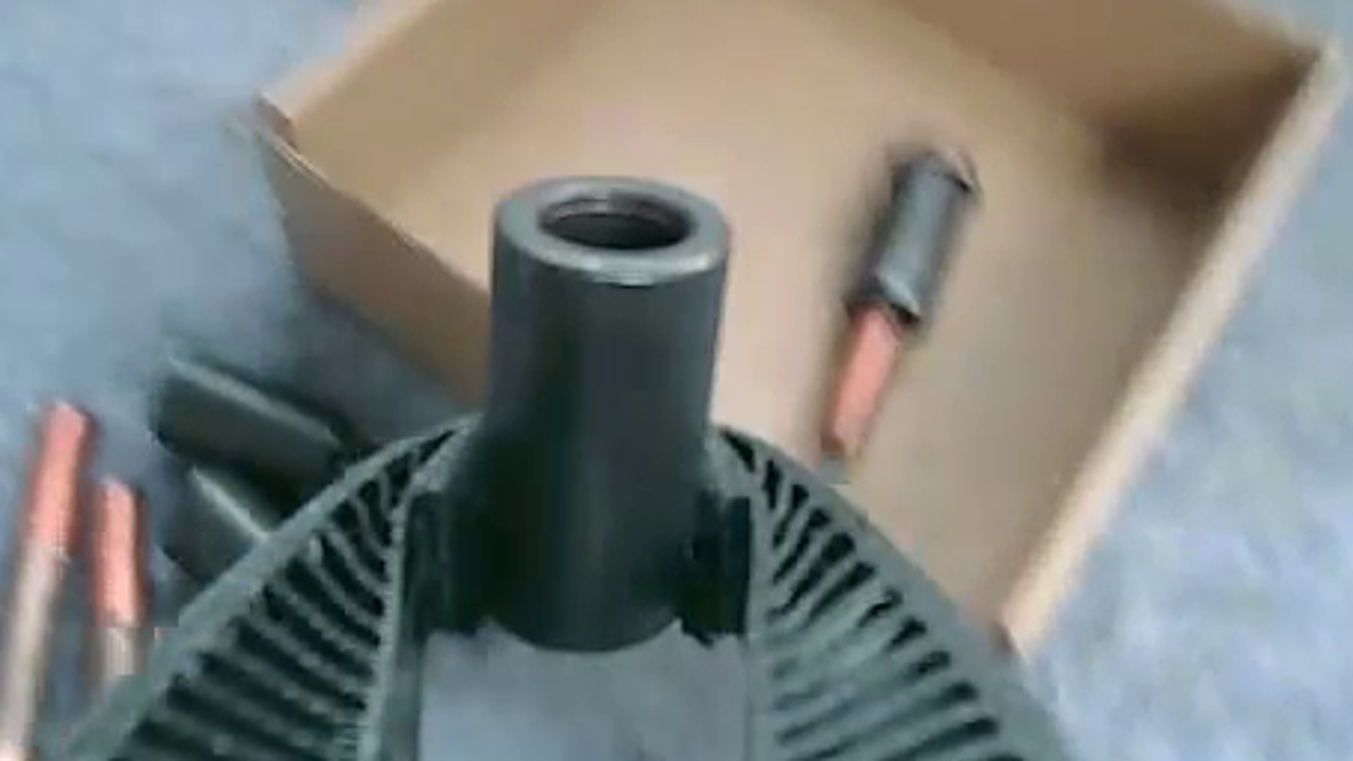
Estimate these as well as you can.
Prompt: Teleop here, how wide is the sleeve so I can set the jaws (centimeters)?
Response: 1.9 centimetres

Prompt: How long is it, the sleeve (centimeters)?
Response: 4.1 centimetres

